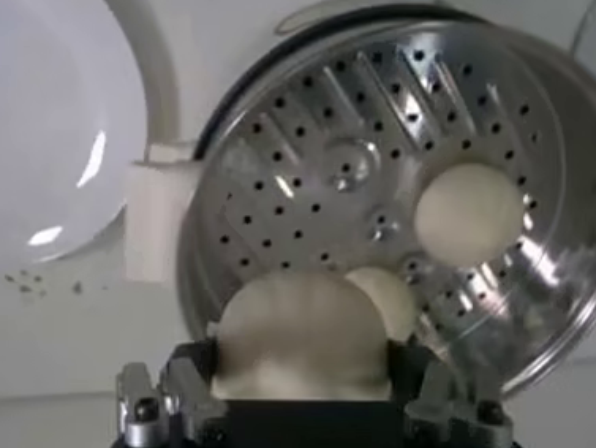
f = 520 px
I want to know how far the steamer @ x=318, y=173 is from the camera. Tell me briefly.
Approximately 376 millimeters.
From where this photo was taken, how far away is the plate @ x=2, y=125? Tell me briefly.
Around 463 millimeters.
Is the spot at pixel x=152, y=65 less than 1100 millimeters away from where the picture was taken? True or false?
True.
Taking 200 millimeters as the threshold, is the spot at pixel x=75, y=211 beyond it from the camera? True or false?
True.
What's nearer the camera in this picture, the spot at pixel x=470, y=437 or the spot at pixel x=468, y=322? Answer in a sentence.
I'd say the spot at pixel x=470, y=437.
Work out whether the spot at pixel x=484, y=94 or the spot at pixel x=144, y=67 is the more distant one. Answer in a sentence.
It's the spot at pixel x=144, y=67.
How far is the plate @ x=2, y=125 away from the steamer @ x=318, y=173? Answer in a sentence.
They're about 304 millimeters apart.
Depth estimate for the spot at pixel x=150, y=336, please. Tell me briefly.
600 millimeters from the camera.
